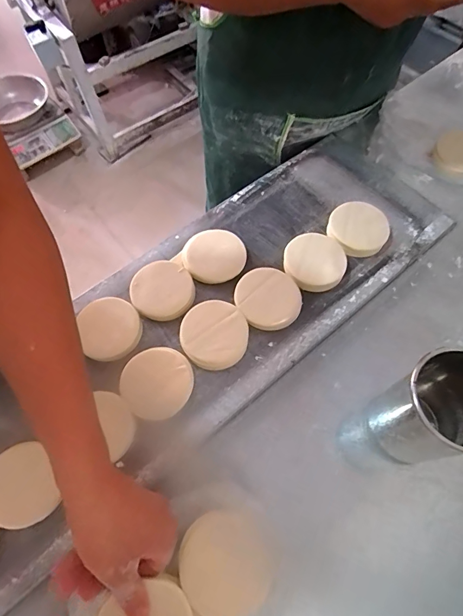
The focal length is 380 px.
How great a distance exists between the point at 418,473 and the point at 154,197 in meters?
1.577

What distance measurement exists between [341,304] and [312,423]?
168 mm

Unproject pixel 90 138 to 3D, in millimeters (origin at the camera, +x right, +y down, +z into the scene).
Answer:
(-684, -824, 1865)

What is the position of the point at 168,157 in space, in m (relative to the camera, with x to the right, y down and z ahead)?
(-0.301, -0.718, 1.831)

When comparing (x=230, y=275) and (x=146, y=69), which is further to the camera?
(x=146, y=69)

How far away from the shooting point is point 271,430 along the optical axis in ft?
1.558

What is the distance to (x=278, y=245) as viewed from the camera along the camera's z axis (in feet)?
1.921

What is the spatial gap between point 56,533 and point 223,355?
264mm

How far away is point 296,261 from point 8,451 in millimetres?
427

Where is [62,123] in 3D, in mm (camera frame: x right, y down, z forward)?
(-769, -840, 1746)

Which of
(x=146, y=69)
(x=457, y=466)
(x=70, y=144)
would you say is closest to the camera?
(x=457, y=466)

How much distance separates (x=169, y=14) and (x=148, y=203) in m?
0.943

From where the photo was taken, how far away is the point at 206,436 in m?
0.460

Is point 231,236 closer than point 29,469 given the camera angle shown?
No

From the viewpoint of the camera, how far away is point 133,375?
0.478 metres

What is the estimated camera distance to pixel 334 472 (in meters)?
0.452

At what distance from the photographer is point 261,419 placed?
0.482 metres

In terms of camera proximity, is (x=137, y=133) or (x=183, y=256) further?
(x=137, y=133)

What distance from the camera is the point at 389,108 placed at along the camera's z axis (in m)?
0.695

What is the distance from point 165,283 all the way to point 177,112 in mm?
1605

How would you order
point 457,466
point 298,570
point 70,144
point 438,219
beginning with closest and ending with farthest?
point 298,570, point 457,466, point 438,219, point 70,144

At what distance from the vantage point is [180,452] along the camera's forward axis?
455 millimetres

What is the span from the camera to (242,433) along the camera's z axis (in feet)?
1.550
